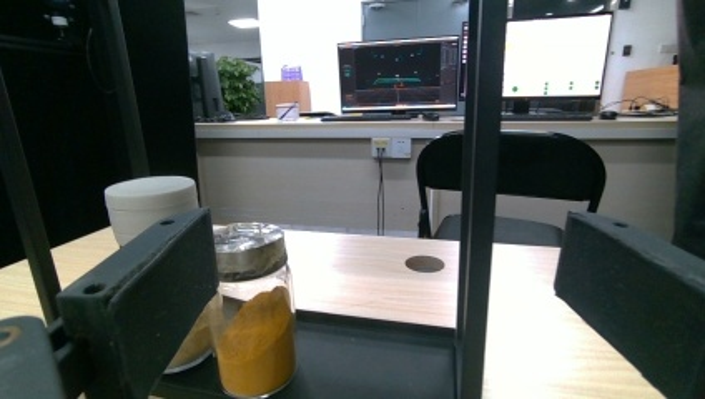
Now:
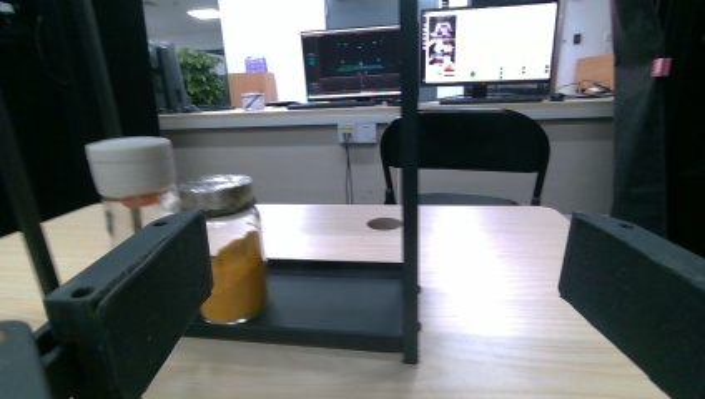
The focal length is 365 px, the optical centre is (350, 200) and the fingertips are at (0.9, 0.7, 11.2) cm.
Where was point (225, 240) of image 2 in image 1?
[250, 293]
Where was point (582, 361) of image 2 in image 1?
out of view
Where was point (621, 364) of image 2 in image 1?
out of view
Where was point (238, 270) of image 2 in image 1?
[264, 336]
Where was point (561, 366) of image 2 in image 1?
out of view
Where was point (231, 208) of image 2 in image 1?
[259, 271]
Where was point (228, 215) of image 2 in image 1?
[255, 278]
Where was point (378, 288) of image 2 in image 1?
[424, 359]
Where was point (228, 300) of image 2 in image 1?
[251, 373]
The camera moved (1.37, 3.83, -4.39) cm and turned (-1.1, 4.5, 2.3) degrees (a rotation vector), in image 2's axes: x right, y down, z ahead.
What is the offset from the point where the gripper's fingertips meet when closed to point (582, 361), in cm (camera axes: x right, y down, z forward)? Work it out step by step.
Same point in image 1: out of view, so can't triangulate
Estimated depth ≈ 26.2 cm
Right of the camera ≈ 16.9 cm
Down from the camera ≈ 11.7 cm
From the fingertips = (right, down, depth) - fingertips = (16.9, 11.7, 26.2) - (0.9, 0.7, 11.2) = (16.0, 11.0, 15.0) cm
Between the fingers? no
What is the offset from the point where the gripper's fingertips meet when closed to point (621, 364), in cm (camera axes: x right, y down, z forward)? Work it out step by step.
Same point in image 1: out of view, so can't triangulate
Estimated depth ≈ 25.6 cm
Right of the camera ≈ 19.2 cm
Down from the camera ≈ 11.7 cm
From the fingertips = (right, down, depth) - fingertips = (19.2, 11.7, 25.6) - (0.9, 0.7, 11.2) = (18.3, 11.0, 14.4) cm
Between the fingers? no
